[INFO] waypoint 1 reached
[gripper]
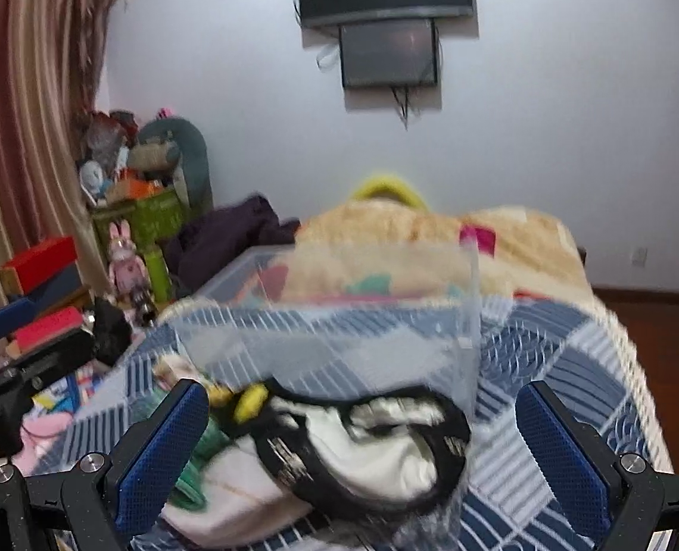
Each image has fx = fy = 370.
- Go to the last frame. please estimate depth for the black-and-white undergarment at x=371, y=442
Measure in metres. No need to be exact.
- 0.2m.
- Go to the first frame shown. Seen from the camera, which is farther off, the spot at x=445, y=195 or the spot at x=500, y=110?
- The spot at x=445, y=195.
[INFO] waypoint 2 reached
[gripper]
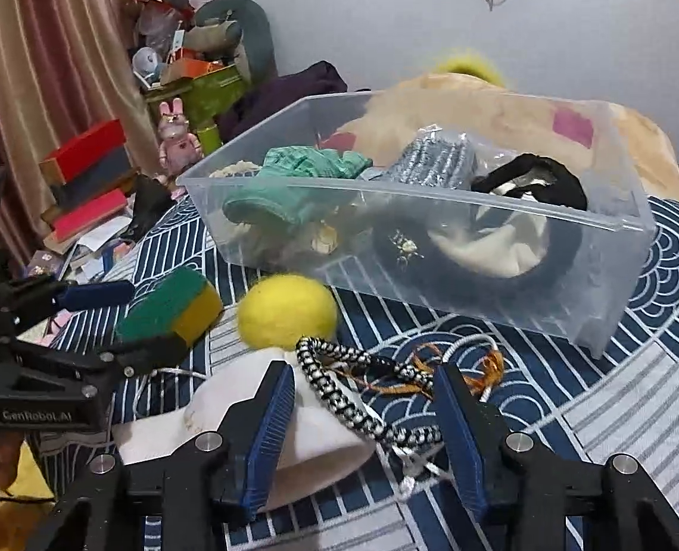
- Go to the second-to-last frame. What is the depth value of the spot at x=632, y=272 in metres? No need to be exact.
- 1.4m.
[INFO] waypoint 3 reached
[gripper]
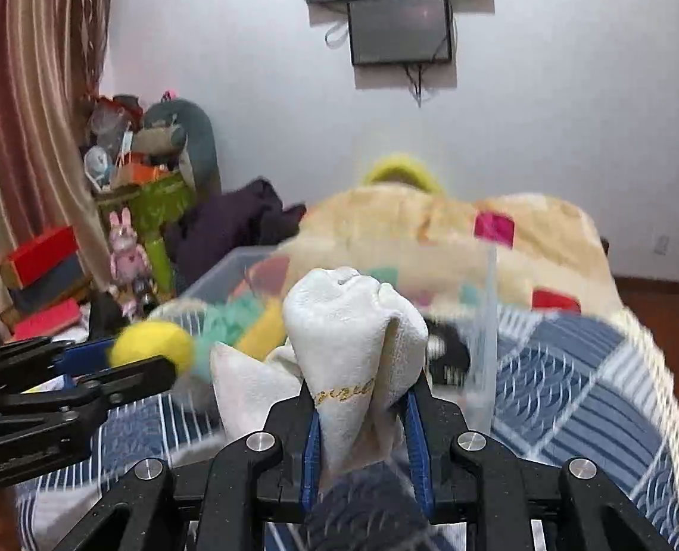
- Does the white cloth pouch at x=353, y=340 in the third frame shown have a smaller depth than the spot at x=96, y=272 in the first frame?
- Yes.
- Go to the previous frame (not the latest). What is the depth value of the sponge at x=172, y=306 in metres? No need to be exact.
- 0.2m.
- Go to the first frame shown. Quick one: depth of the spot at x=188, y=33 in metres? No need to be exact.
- 1.5m.
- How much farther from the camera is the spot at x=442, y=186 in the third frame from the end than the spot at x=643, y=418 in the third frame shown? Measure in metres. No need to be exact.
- 1.4m.
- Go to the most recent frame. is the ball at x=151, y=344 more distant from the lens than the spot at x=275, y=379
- Yes.
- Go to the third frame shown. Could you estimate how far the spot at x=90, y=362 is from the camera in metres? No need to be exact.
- 0.2m.
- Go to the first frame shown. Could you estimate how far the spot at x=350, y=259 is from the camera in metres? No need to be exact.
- 0.4m.
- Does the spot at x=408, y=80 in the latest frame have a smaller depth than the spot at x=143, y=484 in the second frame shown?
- No.
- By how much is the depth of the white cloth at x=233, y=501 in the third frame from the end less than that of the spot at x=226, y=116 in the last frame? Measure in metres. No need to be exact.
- 1.5m.
